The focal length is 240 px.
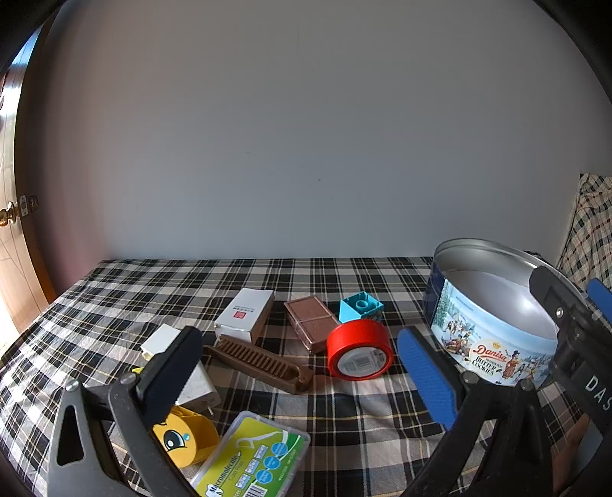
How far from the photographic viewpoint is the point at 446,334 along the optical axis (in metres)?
0.207

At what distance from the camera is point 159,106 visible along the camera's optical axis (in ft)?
0.912

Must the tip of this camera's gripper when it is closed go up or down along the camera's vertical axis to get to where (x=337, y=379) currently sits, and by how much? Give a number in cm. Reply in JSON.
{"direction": "down", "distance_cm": 6.8}

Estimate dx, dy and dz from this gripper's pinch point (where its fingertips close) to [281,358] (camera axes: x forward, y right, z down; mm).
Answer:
(61, -16, 51)

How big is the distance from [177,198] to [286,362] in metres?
0.318

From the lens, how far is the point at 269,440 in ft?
0.367

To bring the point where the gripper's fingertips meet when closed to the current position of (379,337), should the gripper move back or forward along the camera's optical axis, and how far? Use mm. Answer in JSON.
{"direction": "forward", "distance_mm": 35}

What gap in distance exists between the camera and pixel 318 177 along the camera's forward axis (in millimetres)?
342

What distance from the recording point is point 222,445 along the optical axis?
0.104 meters

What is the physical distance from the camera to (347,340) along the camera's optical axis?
0.168 metres

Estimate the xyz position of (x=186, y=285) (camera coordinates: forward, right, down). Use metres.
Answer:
(0.331, -0.174, 0.039)

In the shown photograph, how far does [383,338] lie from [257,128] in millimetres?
320

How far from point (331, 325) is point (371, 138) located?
0.907 ft

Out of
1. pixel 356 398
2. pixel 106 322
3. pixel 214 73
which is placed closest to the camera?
pixel 356 398

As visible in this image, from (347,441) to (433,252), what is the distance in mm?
378

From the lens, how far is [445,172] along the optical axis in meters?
0.333

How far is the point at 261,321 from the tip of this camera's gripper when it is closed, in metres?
0.118

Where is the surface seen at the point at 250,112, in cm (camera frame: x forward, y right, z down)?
(29.6, -7.3, -22.0)

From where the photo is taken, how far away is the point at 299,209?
36.4cm

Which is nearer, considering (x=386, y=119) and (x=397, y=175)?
(x=386, y=119)

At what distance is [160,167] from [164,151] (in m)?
0.029

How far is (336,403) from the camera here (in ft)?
0.527

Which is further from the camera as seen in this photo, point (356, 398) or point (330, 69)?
point (330, 69)

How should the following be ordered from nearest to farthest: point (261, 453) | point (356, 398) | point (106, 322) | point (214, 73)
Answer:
1. point (261, 453)
2. point (356, 398)
3. point (106, 322)
4. point (214, 73)

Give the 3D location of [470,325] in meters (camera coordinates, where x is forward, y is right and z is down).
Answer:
(0.175, 0.163, 0.062)

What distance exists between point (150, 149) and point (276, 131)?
0.223 m

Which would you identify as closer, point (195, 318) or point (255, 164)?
point (195, 318)
